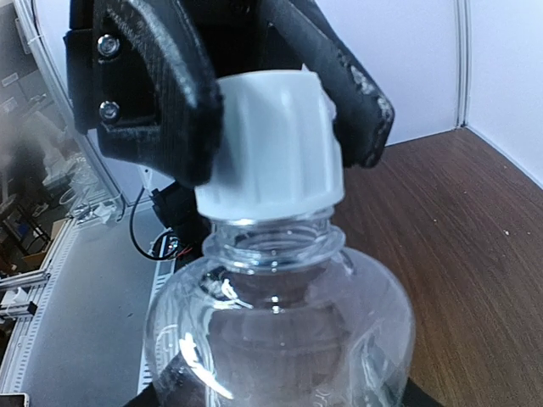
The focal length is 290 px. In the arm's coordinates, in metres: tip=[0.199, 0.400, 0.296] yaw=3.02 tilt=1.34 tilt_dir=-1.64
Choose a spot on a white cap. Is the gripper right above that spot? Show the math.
White cap: pixel (272, 144)
Going straight down, the gripper lands at: (280, 355)
Gap right in the picture ≈ 0.015 m (as if seen from straight overhead; perspective puts the point's pixel left of the landing spot)
Gap up in the picture ≈ 0.012 m
Picture right, in the arm's axes = (cos(yaw), sin(yaw)) = (cos(3.02), sin(3.02)) = (-0.993, 0.121)
Picture up, in the arm's axes = (-sin(yaw), cos(yaw)) = (-0.121, -0.993)
Move = gap right × picture right + gap up × picture up = 0.015 × (-0.993, 0.121) + 0.012 × (-0.121, -0.993) = (-0.016, -0.010) m
Target = tip + move = (0.199, 0.400) + (-0.016, -0.010) = (0.183, 0.390) m
Distance to move = √((-0.016)² + (-0.010)²) = 0.019 m
Lined up (within 0.02 m)? 0.019 < 0.02, so yes
